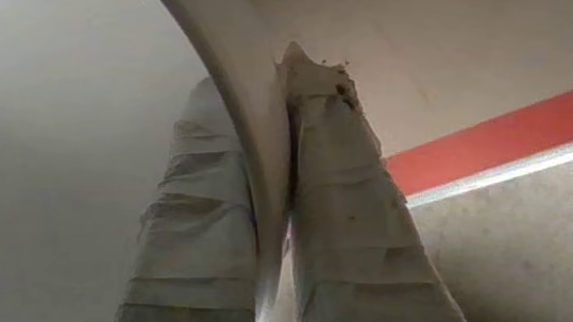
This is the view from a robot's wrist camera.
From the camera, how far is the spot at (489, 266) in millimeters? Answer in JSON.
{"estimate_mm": 701}

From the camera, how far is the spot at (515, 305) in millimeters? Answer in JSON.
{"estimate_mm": 708}

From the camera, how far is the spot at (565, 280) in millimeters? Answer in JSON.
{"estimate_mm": 681}

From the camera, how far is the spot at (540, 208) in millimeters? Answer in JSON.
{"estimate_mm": 661}

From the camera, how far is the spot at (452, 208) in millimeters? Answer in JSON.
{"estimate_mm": 692}

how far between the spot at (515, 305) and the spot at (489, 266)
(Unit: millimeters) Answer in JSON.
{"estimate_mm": 47}

